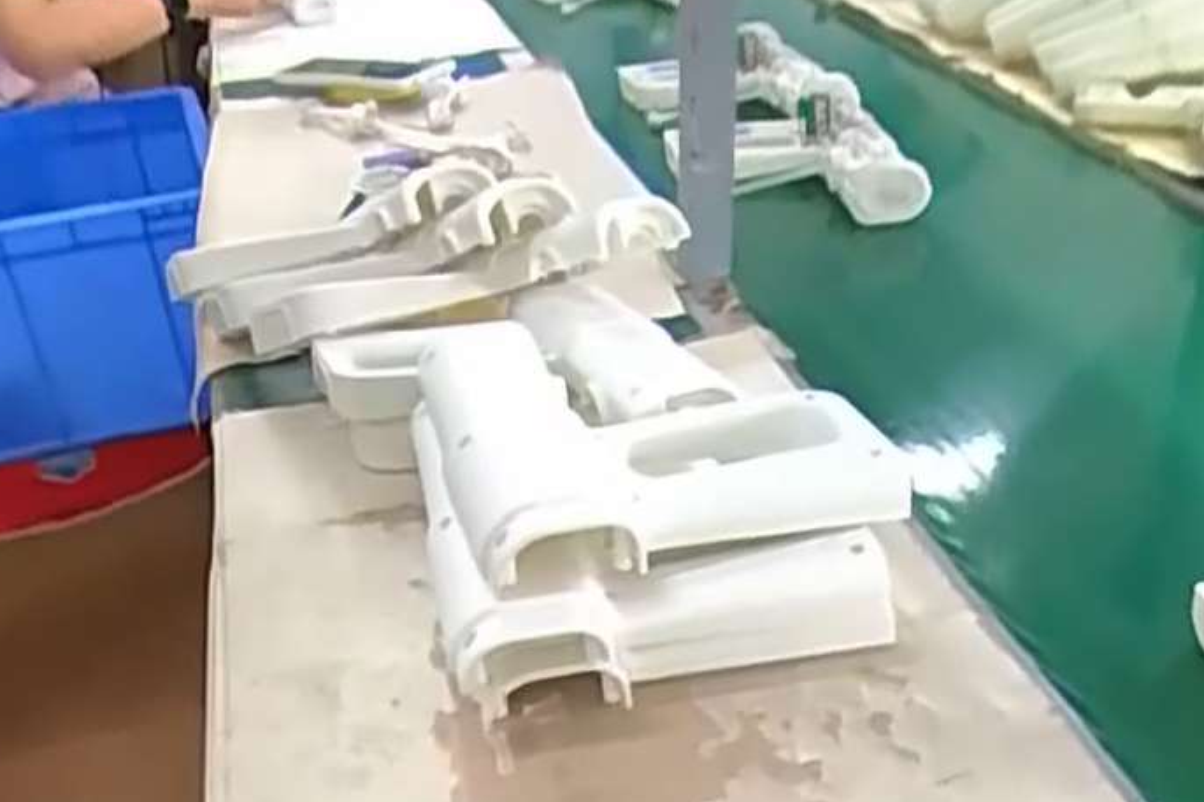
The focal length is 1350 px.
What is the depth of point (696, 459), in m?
0.61
